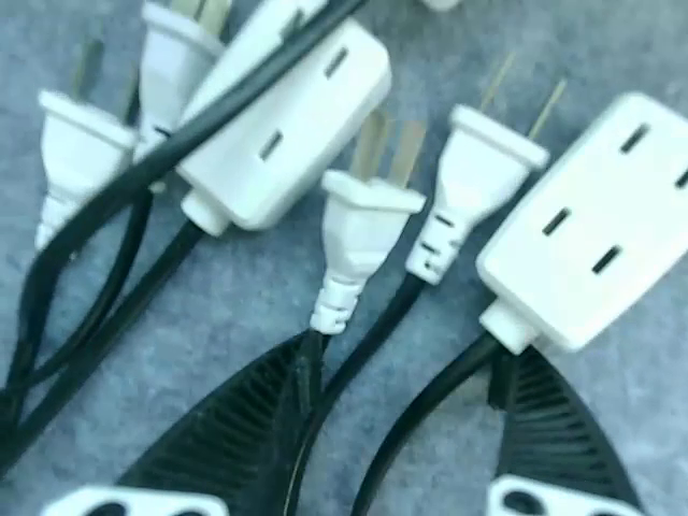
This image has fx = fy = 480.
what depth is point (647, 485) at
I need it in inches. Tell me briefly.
Measured from the camera, point (647, 485) is 4.8 inches away.
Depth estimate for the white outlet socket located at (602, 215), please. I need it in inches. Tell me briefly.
The white outlet socket located at (602, 215) appears at a camera distance of 4.0 inches.
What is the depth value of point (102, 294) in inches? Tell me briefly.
From where the picture was taken, point (102, 294) is about 5.0 inches away.
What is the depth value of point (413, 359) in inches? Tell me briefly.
Point (413, 359) appears at a camera distance of 4.9 inches.
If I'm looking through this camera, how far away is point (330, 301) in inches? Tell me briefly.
From the viewpoint of this photo, point (330, 301) is 4.7 inches away.
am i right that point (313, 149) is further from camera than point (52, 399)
no
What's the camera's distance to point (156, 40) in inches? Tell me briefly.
Point (156, 40) sits 4.3 inches from the camera.
